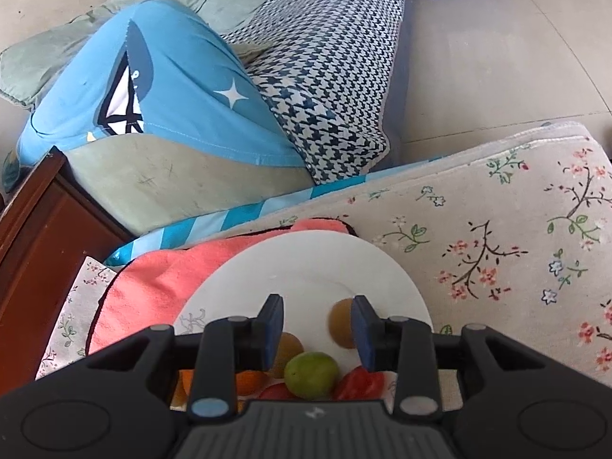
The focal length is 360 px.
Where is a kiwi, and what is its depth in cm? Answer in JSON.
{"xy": [340, 324], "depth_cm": 18.8}
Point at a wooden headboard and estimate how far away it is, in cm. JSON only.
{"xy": [10, 262], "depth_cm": 32.5}
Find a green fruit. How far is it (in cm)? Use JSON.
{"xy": [310, 375], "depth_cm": 17.0}
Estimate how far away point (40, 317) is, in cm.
35.1
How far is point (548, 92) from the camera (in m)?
0.671
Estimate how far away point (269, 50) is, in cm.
48.7
